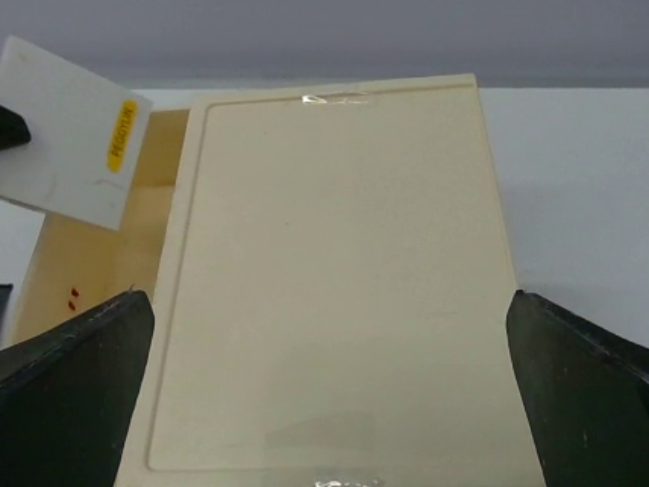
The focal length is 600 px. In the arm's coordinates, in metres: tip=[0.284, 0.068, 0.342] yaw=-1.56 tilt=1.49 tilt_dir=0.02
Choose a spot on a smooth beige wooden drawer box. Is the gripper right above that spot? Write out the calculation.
Smooth beige wooden drawer box: pixel (328, 411)
Spot straight below the gripper: (356, 433)
Gap right in the picture ~ -0.012 m
Gap up in the picture ~ 0.009 m
Picture right, in the arm's axes = (cos(yaw), sin(yaw)) = (cos(-1.56), sin(-1.56)) = (0.011, -1.000)
Picture up, in the arm's axes = (-sin(yaw), cos(yaw)) = (1.000, 0.011)
Move = gap right * picture right + gap up * picture up = -0.012 * (0.011, -1.000) + 0.009 * (1.000, 0.011) = (0.009, 0.012) m
Goal = tip + move = (0.284, 0.068) + (0.009, 0.012) = (0.293, 0.080) m
Distance to move = sqrt(0.009**2 + 0.012**2) = 0.015 m
Lined up (within 0.02 m)? 0.015 < 0.02, so yes
